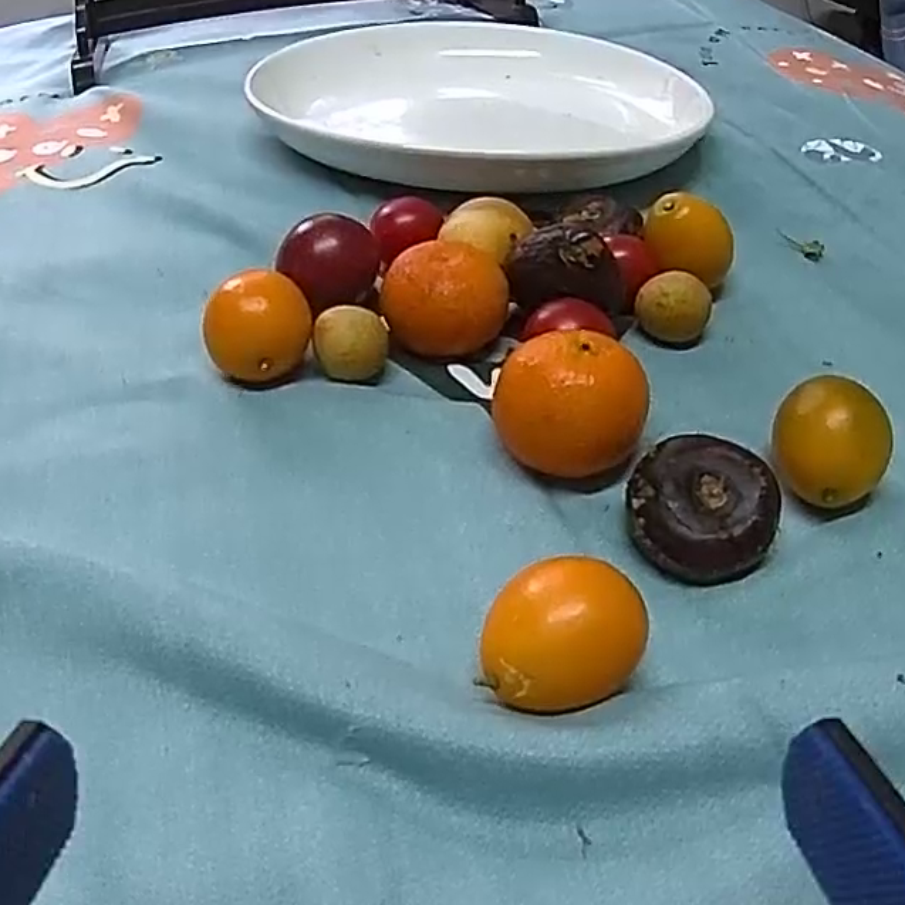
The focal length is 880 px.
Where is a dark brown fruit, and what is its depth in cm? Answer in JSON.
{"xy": [698, 495], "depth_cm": 22.6}
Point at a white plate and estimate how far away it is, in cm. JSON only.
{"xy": [485, 110], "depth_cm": 47.8}
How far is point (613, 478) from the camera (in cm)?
25.7
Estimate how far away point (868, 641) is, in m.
0.21
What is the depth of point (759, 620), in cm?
21.5
